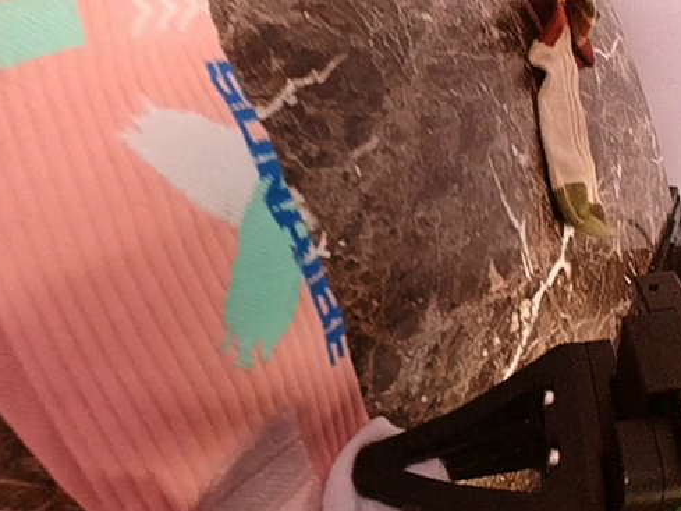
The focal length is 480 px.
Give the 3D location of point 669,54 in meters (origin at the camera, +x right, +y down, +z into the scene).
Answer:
(0.480, -0.293, 0.543)

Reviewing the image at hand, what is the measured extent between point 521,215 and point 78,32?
226mm

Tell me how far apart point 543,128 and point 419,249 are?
0.499ft

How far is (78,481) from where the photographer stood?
0.097m

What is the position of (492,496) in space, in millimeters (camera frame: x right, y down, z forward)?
(40, 61, 108)

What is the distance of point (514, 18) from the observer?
11.24 inches

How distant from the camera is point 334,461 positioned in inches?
5.69

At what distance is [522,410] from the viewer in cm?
13.3

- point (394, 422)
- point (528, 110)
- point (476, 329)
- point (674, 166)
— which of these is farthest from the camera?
point (674, 166)

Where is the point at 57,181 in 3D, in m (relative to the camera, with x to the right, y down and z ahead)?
(-0.066, -0.018, 0.098)

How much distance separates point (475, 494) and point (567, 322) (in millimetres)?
202

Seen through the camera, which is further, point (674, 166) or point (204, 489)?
point (674, 166)

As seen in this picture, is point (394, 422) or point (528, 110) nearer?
point (394, 422)

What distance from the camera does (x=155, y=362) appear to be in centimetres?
11.0

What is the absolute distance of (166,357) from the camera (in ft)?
0.369

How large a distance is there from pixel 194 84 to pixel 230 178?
3.0 cm

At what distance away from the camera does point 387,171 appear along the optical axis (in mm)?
184

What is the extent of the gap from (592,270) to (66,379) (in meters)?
0.334

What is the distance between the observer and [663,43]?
54.1cm

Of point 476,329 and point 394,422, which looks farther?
point 476,329

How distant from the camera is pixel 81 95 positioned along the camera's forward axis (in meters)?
0.104

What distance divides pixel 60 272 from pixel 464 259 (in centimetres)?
16.5

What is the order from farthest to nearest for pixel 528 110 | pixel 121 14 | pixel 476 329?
pixel 528 110
pixel 476 329
pixel 121 14
